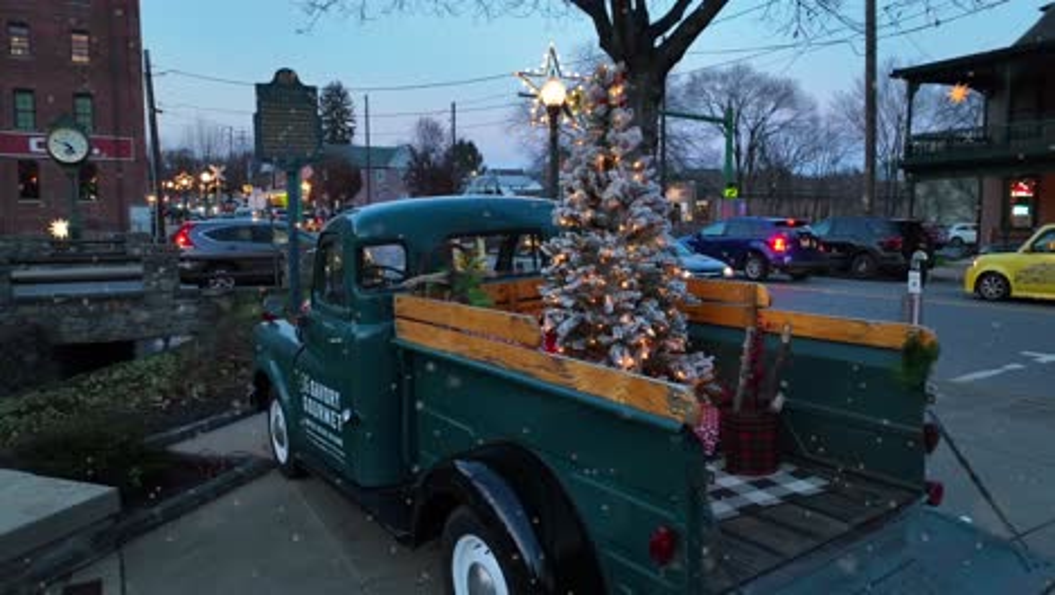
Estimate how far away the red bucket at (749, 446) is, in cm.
407.0
